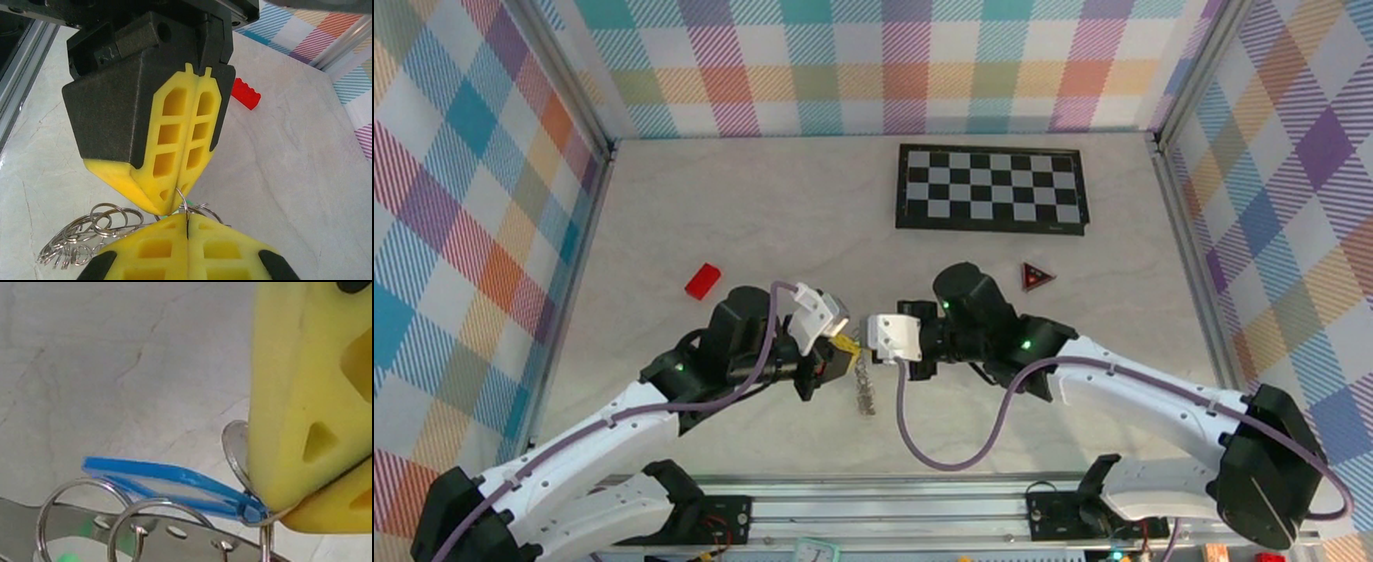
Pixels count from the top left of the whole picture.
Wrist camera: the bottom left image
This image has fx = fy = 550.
Measured from the camera, the table at pixel (34, 306) is 33.4 cm away.
Measured in 3D, the distance from the spot at (97, 386) to the table at pixel (34, 306) is 6.8 cm.
The real-world distance between the spot at (23, 406) and the spot at (231, 289) is approximately 15.4 cm.
The real-world distance between the spot at (280, 513) and the spot at (114, 378) is approximately 24.3 cm.
Looking through the camera, the spot at (368, 486) is about 7.6 cm away.
From the camera's viewpoint, the closer of the spot at (245, 374) and the spot at (280, 513) is the spot at (280, 513).
In this photo, of the spot at (23, 406) and the spot at (231, 289), the more distant one is the spot at (231, 289).
In the real scene, the spot at (368, 486) and the spot at (245, 374) are separated by 25.7 cm, point to point.
